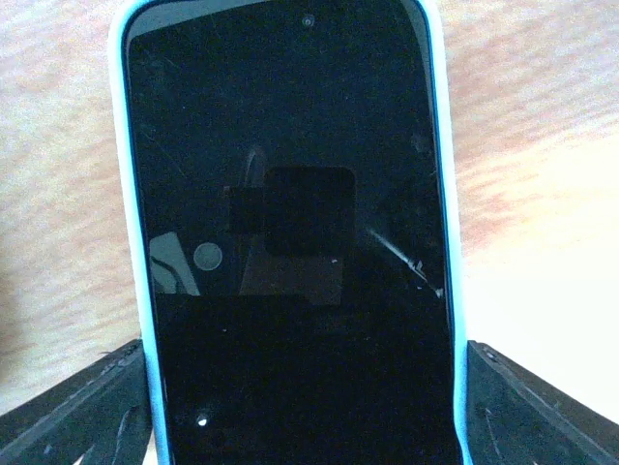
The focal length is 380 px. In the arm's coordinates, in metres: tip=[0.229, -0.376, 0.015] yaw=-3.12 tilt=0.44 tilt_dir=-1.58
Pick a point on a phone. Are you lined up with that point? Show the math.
Phone: pixel (284, 126)
Where the gripper would land: (308, 363)
Offset right in the image ≈ -0.006 m
Offset up in the image ≈ 0.058 m
Image right, in the arm's axes = (cos(yaw), sin(yaw)) = (cos(-3.12), sin(-3.12)) = (-1.000, -0.022)
Image up, in the arm's axes = (-sin(yaw), cos(yaw)) = (0.022, -1.000)
Move = offset right × image right + offset up × image up = -0.006 × (-1.000, -0.022) + 0.058 × (0.022, -1.000) = (0.007, -0.058) m
New position = tip + move = (0.229, -0.376) + (0.007, -0.058) = (0.236, -0.434) m
Length of the move = √(0.007² + (-0.058)²) = 0.058 m
Lined up (within 0.02 m)? 0.058 ≥ 0.02, so no
